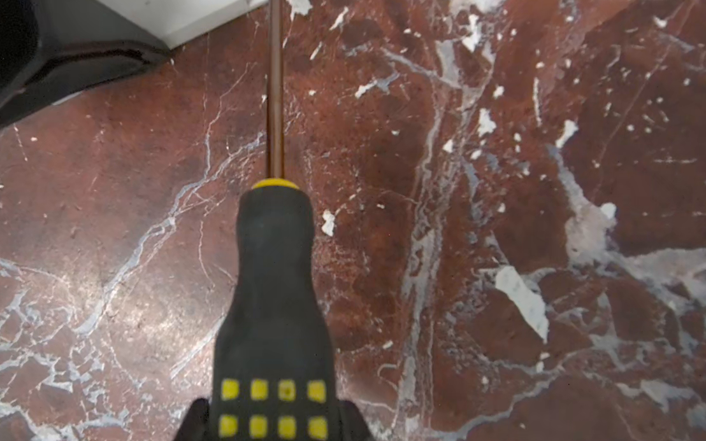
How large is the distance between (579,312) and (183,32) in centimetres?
17.3

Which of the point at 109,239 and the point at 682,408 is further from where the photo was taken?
the point at 682,408

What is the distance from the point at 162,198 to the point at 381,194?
8.6cm

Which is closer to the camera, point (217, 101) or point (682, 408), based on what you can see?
point (217, 101)

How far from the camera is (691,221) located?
0.179m

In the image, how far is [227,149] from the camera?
0.532 ft

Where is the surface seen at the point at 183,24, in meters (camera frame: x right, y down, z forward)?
(-0.062, -0.068, 0.144)

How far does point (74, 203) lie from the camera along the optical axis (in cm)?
15.8

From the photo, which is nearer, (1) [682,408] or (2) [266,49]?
(2) [266,49]

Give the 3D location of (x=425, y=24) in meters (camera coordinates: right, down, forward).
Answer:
(0.027, -0.071, 0.166)

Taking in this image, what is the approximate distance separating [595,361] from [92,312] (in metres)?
0.188

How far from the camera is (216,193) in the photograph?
163 mm

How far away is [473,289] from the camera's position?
0.173 m

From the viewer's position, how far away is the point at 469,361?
175mm

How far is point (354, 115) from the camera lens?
0.544ft

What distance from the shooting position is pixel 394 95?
16.7cm

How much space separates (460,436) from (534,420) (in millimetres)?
26

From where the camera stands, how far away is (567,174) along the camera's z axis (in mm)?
174

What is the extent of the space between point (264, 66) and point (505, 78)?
0.298ft

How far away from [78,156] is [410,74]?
13.6 centimetres

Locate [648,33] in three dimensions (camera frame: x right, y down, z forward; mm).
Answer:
(104, -65, 174)
